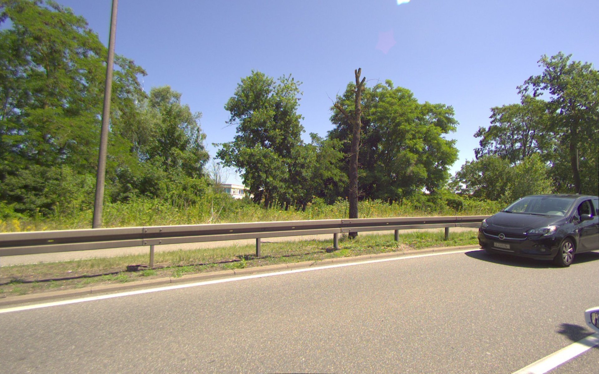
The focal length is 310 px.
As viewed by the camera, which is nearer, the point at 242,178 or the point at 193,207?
the point at 193,207

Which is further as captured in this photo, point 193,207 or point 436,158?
point 436,158

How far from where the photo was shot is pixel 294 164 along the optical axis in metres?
21.2

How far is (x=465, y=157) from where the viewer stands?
1286 inches

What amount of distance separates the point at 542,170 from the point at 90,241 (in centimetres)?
3258

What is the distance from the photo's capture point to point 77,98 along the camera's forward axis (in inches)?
658

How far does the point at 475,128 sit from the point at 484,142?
247cm

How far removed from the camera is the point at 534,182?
2314cm

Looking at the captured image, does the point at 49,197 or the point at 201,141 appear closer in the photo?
the point at 49,197

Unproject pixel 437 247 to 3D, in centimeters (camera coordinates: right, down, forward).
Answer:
(341, 140, 772)

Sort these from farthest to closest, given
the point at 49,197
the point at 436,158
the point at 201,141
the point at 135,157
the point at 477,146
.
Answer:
the point at 477,146
the point at 201,141
the point at 436,158
the point at 135,157
the point at 49,197

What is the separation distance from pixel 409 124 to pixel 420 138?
4.60 feet

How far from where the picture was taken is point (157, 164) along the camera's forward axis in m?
21.4

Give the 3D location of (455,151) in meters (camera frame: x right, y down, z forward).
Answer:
(13.19, -3.09, 26.45)

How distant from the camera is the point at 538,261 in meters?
6.67

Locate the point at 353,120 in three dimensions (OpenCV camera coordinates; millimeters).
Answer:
(1438, -1849, 8575)

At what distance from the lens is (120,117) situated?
2030cm

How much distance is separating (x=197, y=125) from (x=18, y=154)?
14.7 metres

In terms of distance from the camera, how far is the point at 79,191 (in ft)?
44.8

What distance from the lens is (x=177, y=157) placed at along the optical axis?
906 inches

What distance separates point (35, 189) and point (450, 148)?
25.9 metres

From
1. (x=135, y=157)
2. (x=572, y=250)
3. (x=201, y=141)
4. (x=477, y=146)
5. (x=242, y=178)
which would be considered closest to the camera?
(x=572, y=250)

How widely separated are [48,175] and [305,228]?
1385 centimetres
